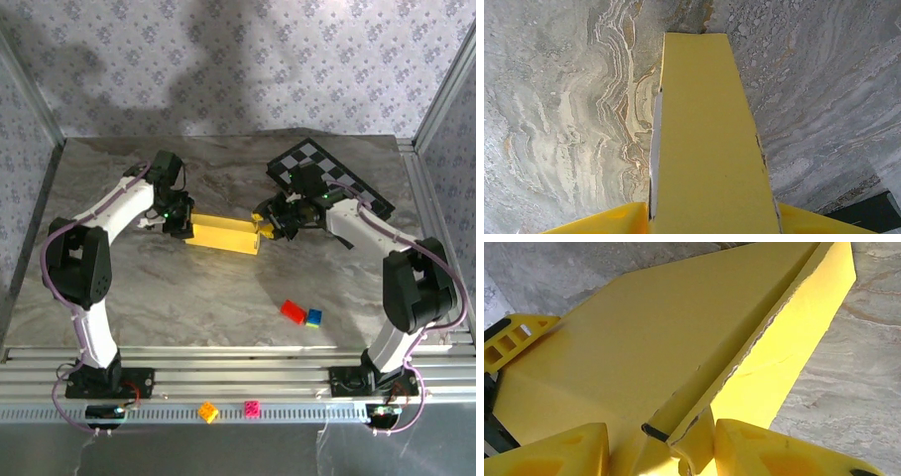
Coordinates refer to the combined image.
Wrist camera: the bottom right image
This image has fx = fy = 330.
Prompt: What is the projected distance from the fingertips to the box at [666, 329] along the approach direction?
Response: 5.9 centimetres

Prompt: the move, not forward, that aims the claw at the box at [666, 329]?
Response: 0.3 centimetres to the right, then 0.3 centimetres up

